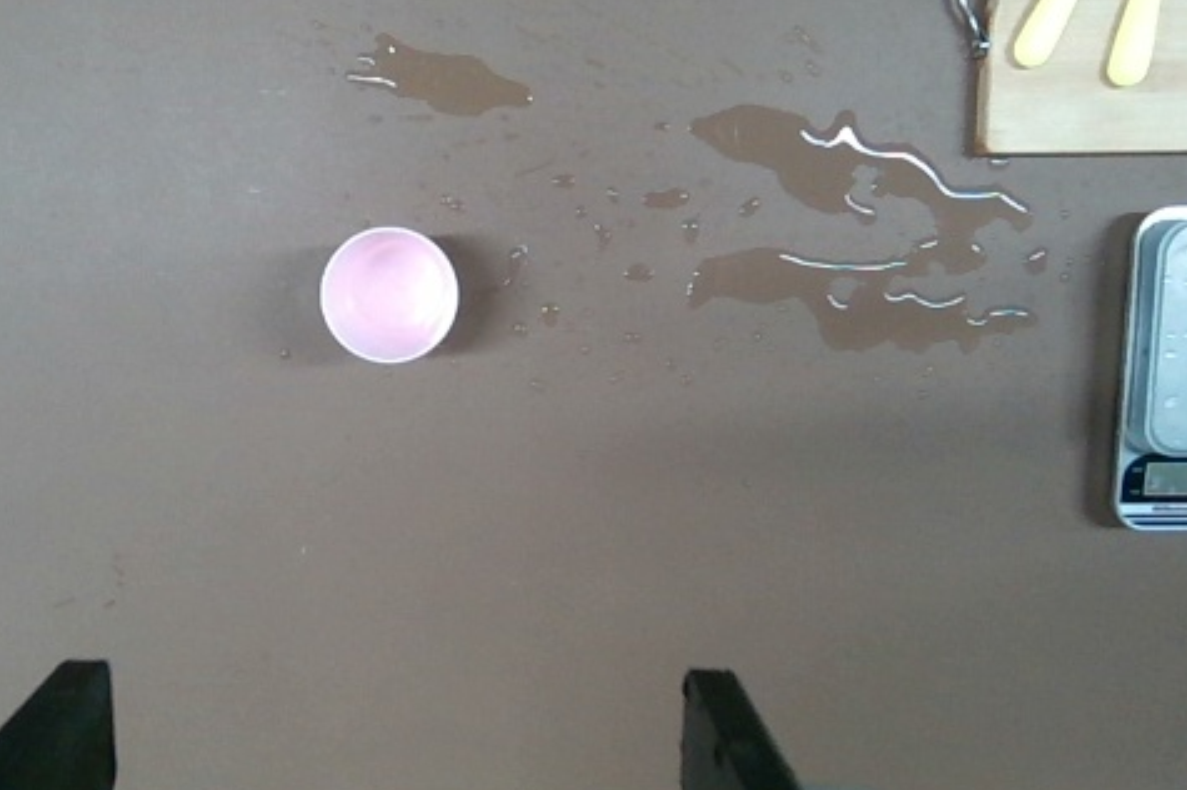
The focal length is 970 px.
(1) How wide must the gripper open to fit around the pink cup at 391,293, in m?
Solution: 0.08 meters, roughly.
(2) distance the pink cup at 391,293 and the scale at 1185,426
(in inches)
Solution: Somewhere around 19 inches.
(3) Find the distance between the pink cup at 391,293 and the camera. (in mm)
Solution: It's about 585 millimeters away.
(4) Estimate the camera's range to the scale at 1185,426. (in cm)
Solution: About 58 centimeters.
